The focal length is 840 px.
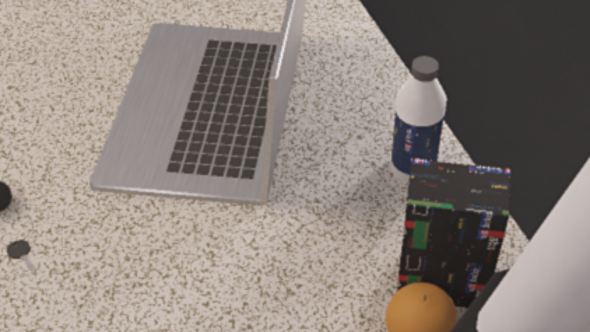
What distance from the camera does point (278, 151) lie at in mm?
1104

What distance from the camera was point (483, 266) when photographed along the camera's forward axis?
2.850 ft

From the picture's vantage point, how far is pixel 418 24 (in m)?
2.301

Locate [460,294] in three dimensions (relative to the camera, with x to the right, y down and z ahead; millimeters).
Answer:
(184, 142, 912)

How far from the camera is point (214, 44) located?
123.8 cm

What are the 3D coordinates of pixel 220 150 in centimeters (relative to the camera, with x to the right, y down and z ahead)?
(-9.6, -2.0, 109.0)

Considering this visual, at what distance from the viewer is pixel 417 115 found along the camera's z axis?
0.974m

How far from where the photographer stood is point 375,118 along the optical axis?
1143 mm

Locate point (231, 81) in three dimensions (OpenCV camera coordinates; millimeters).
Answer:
(-88, -117, 1181)

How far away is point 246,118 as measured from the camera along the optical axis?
1.130 meters

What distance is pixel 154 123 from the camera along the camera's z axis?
112.8 cm

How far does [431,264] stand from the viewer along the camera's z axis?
88.0cm
